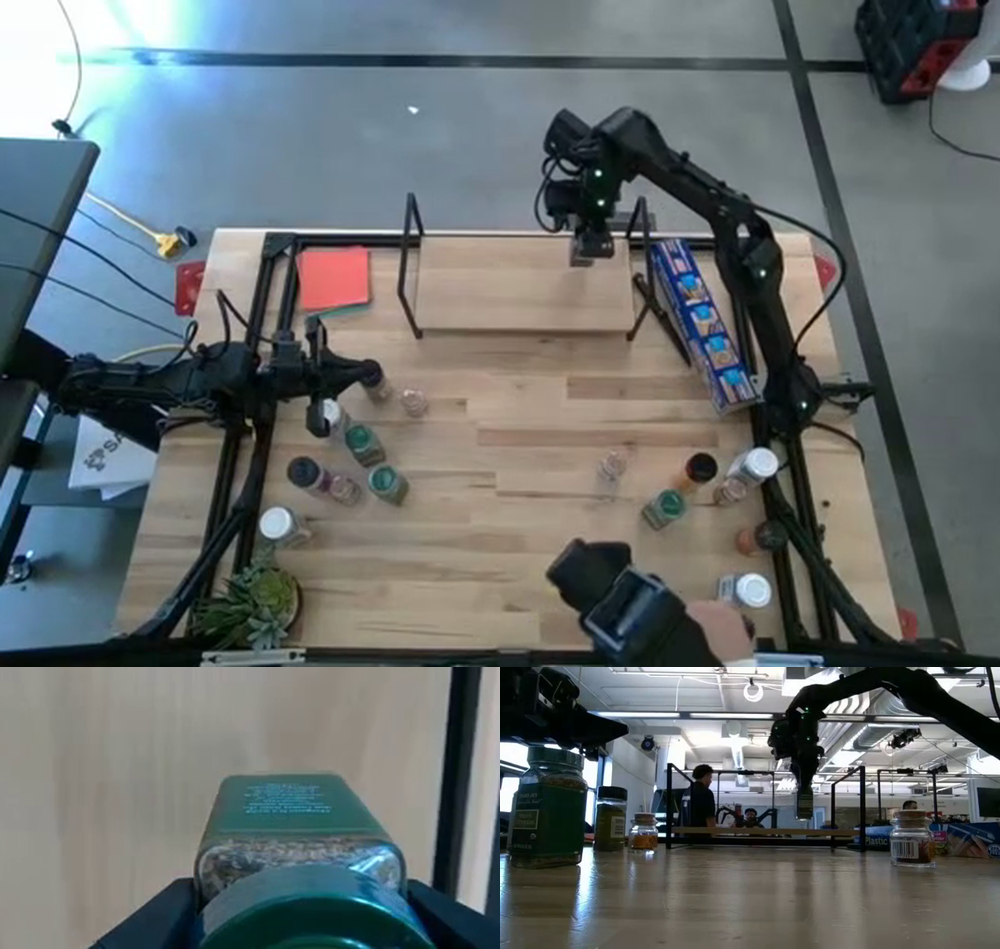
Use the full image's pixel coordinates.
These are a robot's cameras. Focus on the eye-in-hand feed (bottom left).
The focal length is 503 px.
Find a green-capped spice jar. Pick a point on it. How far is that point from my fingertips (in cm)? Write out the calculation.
Where the fingertips would meet: at (301, 899), depth: about 10.9 cm
Green-capped spice jar: at (301, 943), depth: about 7.0 cm
Forward = object depth - fingertip depth = 7.0 - 10.9 = -3.9 cm
Right of the fingertips: about -0.4 cm
Down from the fingertips: about 0.0 cm
Distance = sqrt(forward^2 + right^2 + down^2) = sqrt((-3.9)^2 + (-0.4)^2 + 0.0^2) = 3.9 cm
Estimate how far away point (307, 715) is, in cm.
19.0
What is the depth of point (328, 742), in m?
0.193
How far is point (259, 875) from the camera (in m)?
0.081
